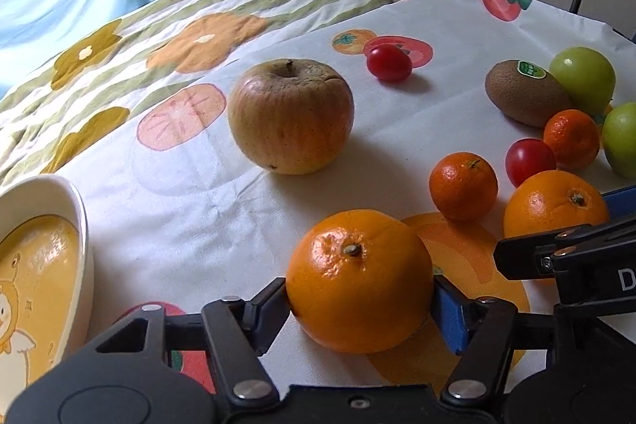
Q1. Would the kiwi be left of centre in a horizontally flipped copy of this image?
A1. yes

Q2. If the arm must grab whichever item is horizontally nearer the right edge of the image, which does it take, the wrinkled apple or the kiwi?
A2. the kiwi

